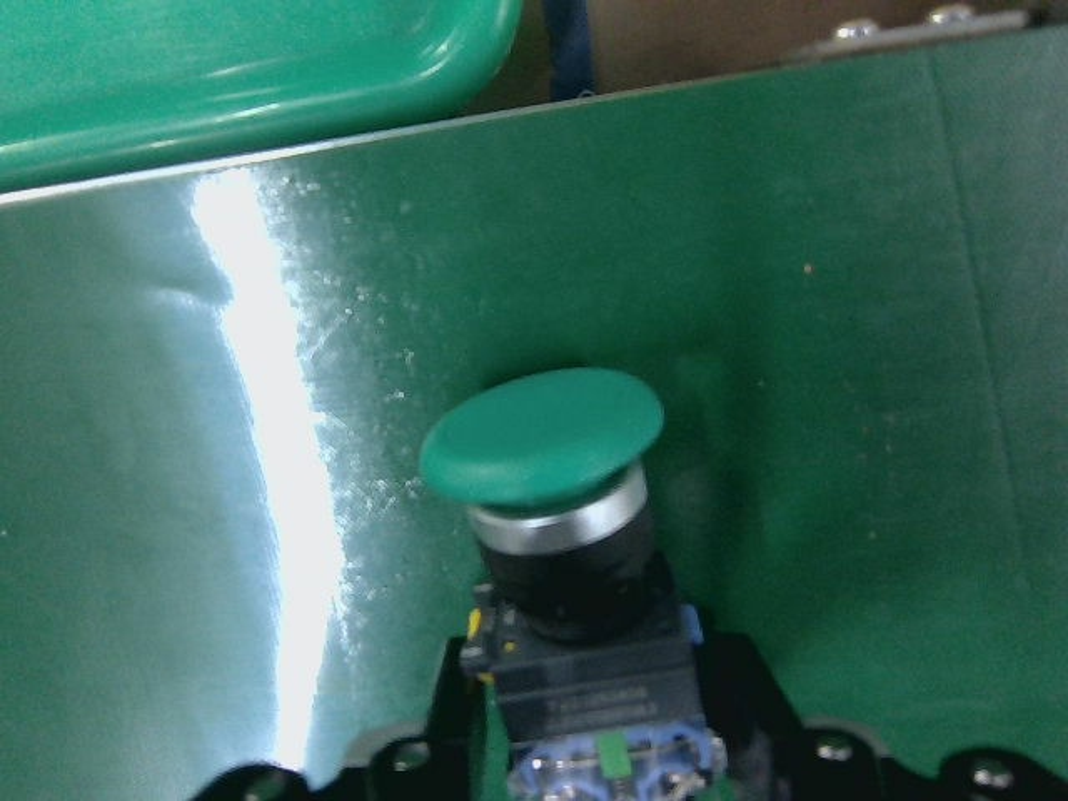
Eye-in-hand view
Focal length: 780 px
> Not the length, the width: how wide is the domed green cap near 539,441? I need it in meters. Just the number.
0.038
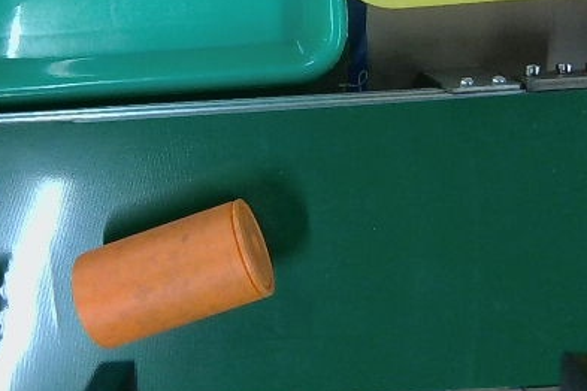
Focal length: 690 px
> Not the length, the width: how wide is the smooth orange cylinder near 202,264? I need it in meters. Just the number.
0.044
